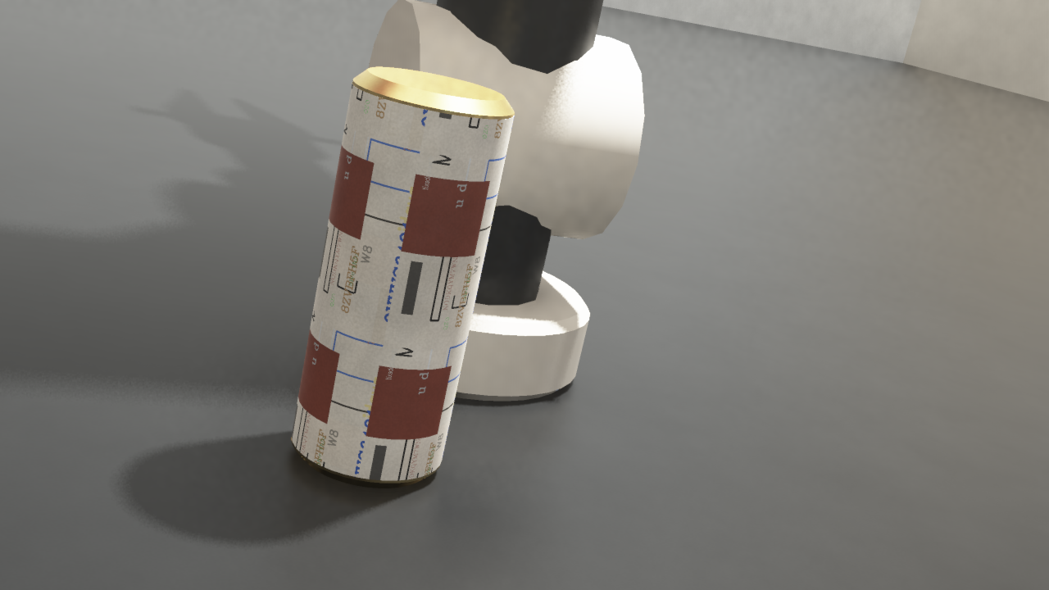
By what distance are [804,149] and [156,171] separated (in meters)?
0.989

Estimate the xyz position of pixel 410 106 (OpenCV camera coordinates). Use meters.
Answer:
(-0.035, -0.057, 0.377)

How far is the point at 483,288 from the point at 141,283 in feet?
0.532

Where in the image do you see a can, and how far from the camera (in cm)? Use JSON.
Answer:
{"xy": [399, 274], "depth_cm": 39.1}

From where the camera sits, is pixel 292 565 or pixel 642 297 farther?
pixel 642 297

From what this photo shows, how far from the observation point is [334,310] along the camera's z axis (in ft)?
1.316

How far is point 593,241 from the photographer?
2.729 ft

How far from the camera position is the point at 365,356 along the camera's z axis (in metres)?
0.399

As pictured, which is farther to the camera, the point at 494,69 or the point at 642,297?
the point at 642,297

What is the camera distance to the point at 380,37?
21.07 inches

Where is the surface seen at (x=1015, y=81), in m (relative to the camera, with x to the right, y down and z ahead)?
(1.774, -0.771, 4.486)

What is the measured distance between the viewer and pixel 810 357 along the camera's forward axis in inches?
26.63

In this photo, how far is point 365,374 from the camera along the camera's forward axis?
15.77 inches

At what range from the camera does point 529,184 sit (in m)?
0.503

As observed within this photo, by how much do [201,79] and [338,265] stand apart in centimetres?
77.0

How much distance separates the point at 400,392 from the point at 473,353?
100 millimetres

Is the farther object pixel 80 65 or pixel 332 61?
pixel 332 61

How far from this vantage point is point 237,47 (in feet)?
4.461
